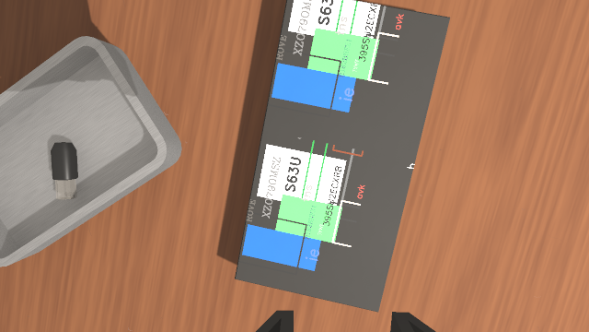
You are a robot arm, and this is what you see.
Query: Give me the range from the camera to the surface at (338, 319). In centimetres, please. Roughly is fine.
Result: Roughly 27 cm.
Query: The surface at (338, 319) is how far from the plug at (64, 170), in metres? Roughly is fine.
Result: Roughly 0.23 m.
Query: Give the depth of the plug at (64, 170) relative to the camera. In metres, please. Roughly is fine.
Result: Roughly 0.26 m.
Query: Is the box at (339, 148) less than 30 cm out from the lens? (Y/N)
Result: Y.
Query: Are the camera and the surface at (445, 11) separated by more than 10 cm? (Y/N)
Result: Y.
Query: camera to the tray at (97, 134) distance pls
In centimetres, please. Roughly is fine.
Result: Roughly 27 cm.
